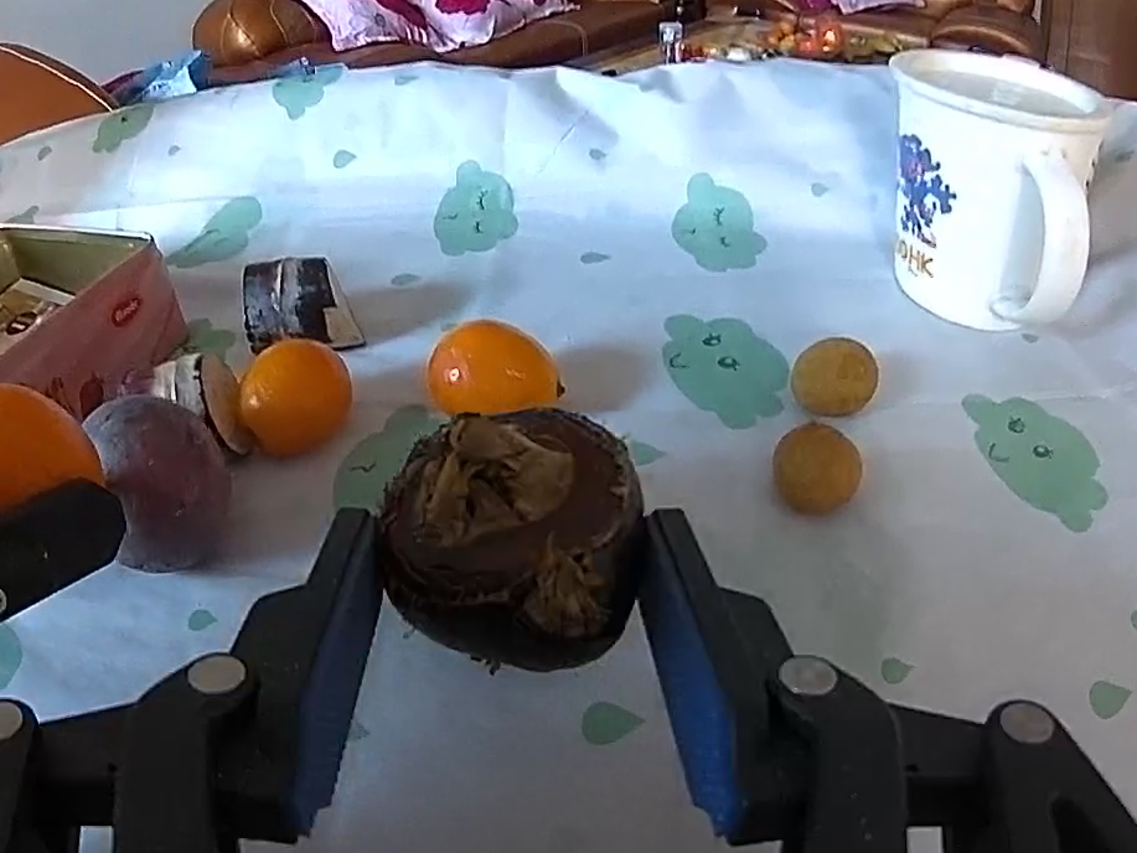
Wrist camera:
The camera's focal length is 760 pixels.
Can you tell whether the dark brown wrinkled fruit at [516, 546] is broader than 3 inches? no
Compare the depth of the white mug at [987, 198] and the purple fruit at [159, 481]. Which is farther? the white mug
